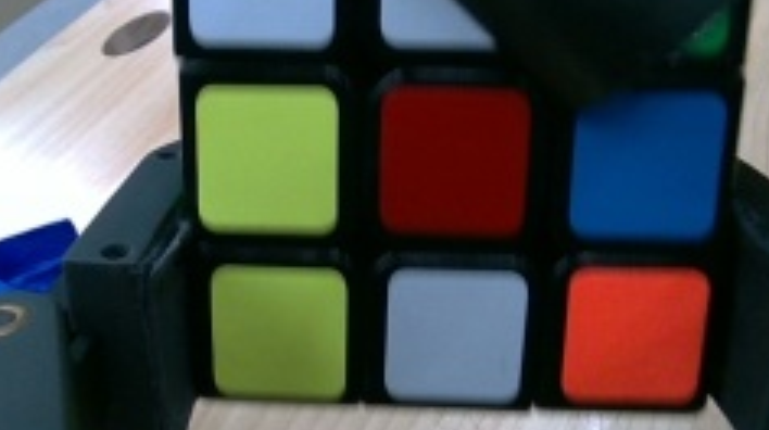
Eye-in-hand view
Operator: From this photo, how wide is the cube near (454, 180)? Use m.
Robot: 0.016 m
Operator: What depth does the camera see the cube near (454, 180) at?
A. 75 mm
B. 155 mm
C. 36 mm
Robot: A
